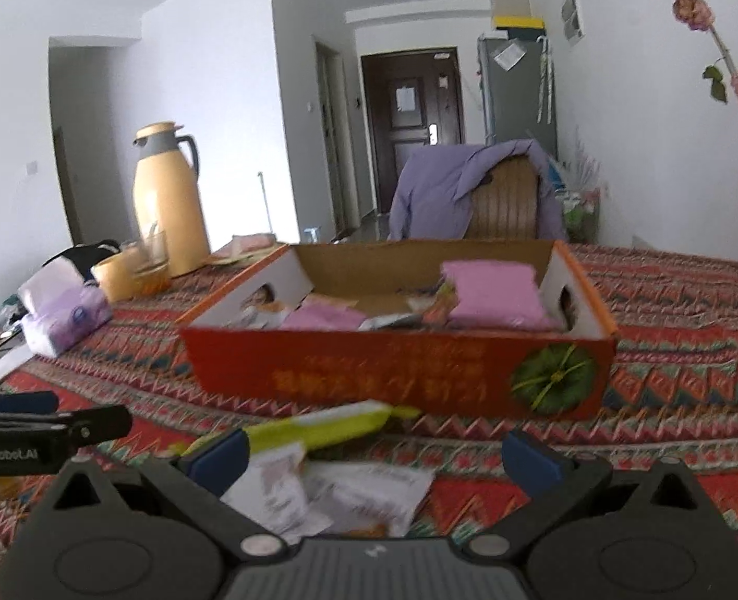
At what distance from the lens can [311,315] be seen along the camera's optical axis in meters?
0.325

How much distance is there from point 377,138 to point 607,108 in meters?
3.432

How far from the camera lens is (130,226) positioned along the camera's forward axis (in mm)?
3235

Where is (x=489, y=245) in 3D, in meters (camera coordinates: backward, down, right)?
(-0.422, -0.063, 0.135)

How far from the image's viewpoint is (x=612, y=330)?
8.16 inches

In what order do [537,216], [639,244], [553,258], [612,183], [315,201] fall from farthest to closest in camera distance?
[315,201] > [612,183] > [639,244] > [537,216] > [553,258]

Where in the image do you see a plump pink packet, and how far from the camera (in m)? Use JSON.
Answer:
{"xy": [496, 292], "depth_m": 0.258}

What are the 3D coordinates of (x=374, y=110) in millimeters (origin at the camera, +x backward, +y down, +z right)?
(-4395, -2350, 60)

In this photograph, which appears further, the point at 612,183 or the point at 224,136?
the point at 224,136

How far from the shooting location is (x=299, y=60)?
2751 mm

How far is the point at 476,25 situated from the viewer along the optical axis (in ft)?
11.803

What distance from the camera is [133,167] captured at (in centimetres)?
298.1

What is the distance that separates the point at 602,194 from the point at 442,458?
6.398 feet

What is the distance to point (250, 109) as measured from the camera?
258.7cm

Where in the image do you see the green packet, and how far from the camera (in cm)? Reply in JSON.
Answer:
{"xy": [324, 426], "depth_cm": 21.8}

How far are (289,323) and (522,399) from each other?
0.633ft

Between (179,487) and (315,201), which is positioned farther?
(315,201)

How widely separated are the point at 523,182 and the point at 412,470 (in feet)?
3.594

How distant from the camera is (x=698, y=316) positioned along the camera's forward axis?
0.338 meters
